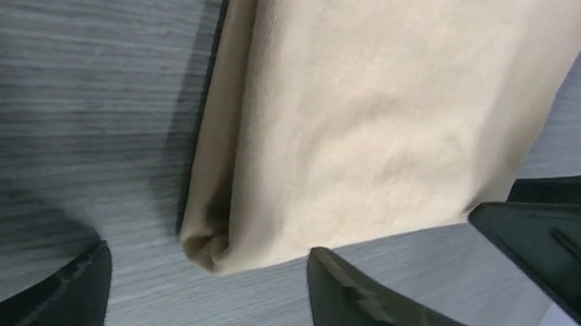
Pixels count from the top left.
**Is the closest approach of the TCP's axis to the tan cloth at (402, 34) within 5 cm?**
nope

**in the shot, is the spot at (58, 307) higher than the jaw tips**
nope

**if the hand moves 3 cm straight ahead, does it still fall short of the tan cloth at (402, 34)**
yep

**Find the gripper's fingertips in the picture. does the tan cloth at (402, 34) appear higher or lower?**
higher

